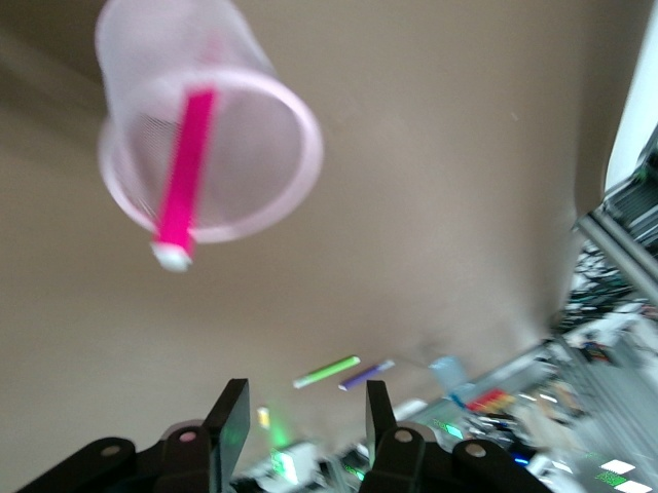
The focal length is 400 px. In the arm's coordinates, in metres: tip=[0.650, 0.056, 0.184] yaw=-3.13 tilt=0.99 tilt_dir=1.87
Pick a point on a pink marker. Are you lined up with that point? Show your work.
Pink marker: at (172, 241)
Going straight down, the gripper lands at: (238, 224)
Offset right in the image: about -0.031 m
Offset up in the image: about 0.022 m (as if seen from straight overhead; perspective puts the point's pixel below the landing spot)
Image right, in the arm's axes = (cos(yaw), sin(yaw)) = (cos(-3.13), sin(-3.13)) = (-1.000, -0.012)
Image up, in the arm's axes = (-sin(yaw), cos(yaw)) = (0.012, -1.000)
Move = offset right * image right + offset up * image up = -0.031 * (-1.000, -0.012) + 0.022 * (0.012, -1.000) = (0.031, -0.022) m
Goal = tip + move = (0.650, 0.056) + (0.031, -0.022) = (0.681, 0.034) m
Distance to move = sqrt(0.031^2 + (-0.022)^2) = 0.038 m
Lined up (within 0.02 m)? 0.038 >= 0.02, so no
